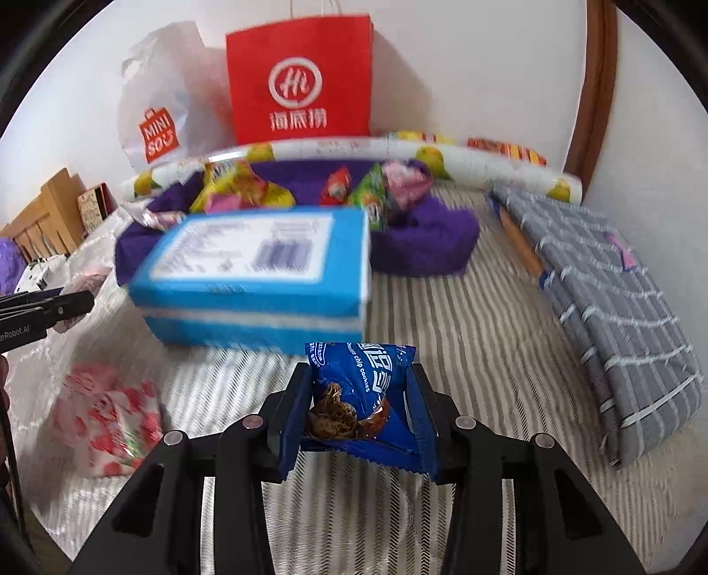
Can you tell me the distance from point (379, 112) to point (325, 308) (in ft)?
1.55

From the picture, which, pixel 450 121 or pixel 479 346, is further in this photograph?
pixel 450 121

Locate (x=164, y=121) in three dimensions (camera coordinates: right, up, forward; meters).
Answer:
(-0.340, 0.312, 0.303)

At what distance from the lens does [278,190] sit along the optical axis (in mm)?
274

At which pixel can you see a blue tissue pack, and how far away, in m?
[257,274], 0.133 m

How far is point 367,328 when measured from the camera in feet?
0.60

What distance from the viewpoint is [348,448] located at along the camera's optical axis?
0.309 ft

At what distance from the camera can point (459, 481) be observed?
0.200 ft

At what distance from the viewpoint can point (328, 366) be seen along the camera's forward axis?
0.11m

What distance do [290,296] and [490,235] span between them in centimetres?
25.2

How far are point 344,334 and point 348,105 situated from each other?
367 mm

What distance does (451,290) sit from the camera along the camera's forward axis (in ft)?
0.70

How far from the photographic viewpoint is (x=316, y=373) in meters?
0.11

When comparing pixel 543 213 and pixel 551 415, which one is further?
pixel 543 213

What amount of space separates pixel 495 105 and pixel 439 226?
431 mm

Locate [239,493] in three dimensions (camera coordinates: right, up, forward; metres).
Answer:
(-0.028, -0.045, 0.048)

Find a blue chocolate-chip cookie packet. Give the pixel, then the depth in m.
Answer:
(367, 372), 0.110 m

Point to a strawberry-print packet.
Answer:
(115, 420)

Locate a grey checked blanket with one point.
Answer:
(620, 310)

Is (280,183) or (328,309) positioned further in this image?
(280,183)

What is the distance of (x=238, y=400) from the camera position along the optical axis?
14.2 centimetres
